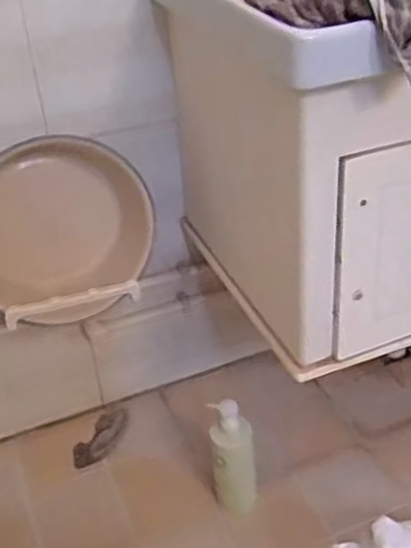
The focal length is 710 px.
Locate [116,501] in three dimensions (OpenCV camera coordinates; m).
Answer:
(-0.159, 0.409, 1.306)

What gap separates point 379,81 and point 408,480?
81.7 centimetres

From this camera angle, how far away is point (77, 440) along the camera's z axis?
139.1cm

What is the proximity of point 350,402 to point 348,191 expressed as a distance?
702mm

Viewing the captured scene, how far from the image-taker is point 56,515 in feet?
4.219

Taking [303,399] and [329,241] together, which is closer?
[329,241]

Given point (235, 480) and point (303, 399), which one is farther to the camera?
point (303, 399)

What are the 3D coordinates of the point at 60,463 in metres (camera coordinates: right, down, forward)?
(-0.274, 0.357, 1.365)

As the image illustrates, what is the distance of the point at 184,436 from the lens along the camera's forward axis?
1.418 m

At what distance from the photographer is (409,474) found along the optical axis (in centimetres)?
130.7

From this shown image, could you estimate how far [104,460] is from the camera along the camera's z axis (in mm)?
1396

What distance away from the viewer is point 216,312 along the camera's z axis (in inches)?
54.74

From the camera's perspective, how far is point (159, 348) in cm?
139.7

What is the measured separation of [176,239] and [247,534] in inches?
20.66

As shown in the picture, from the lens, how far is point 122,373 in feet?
4.598

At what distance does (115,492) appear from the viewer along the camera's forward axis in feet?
4.357

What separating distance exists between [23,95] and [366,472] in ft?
2.899

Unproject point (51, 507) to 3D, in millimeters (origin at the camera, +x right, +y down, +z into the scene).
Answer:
(-276, 417, 1298)

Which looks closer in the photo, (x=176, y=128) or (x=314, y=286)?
(x=314, y=286)

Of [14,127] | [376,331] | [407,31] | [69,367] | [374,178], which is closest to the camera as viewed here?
[407,31]

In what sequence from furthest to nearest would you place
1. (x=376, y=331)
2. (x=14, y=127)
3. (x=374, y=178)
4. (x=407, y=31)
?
(x=14, y=127) → (x=376, y=331) → (x=374, y=178) → (x=407, y=31)

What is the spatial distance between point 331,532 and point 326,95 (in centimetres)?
79.1

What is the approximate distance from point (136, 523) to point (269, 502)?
0.239m
